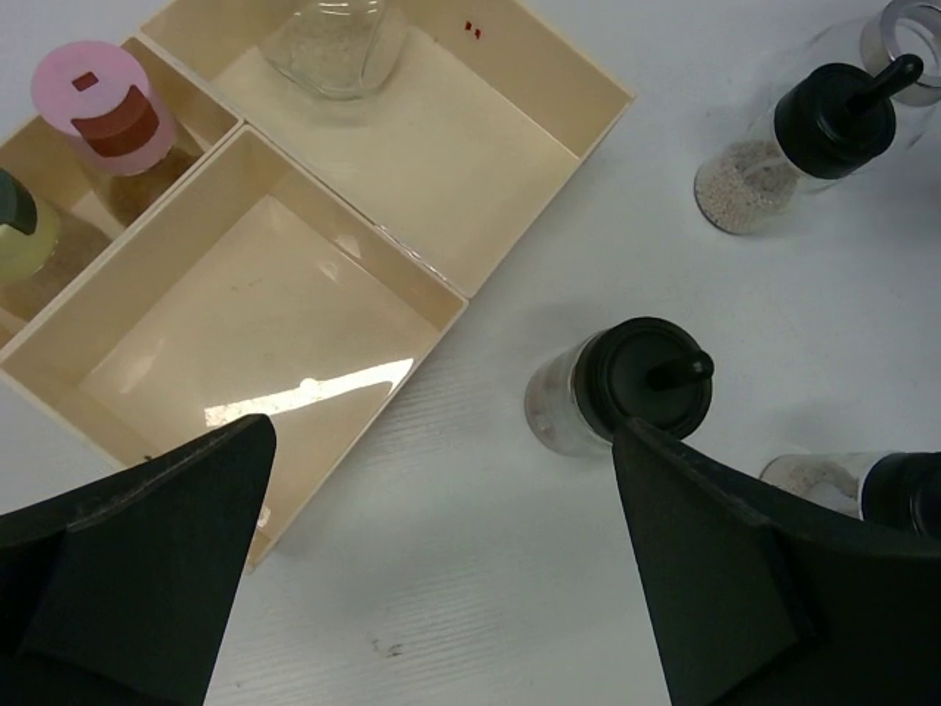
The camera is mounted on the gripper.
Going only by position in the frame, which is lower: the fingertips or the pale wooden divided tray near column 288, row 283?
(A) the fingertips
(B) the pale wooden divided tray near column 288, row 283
(A) the fingertips
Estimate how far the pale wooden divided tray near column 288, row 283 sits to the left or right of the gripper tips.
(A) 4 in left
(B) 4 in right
(A) 4 in left
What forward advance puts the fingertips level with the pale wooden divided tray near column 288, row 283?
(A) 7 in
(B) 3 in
(A) 7 in
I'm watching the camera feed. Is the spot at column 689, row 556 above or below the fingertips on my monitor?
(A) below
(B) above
(A) below
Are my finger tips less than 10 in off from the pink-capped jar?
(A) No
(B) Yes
(B) Yes
